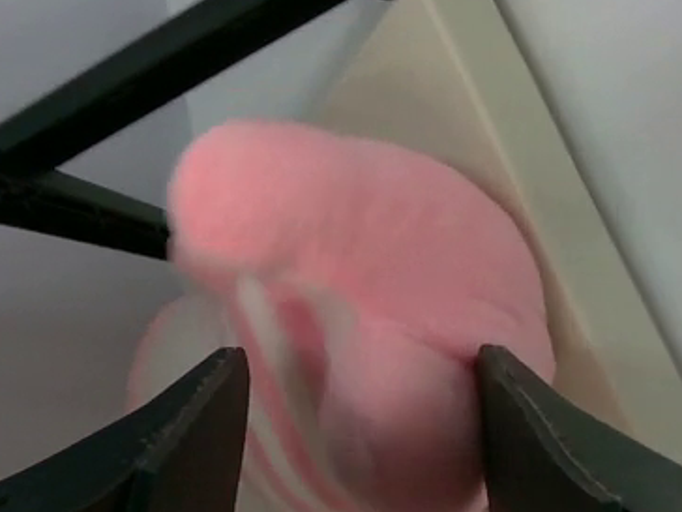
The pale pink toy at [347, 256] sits 0.9 inches from the gripper's fingertips.
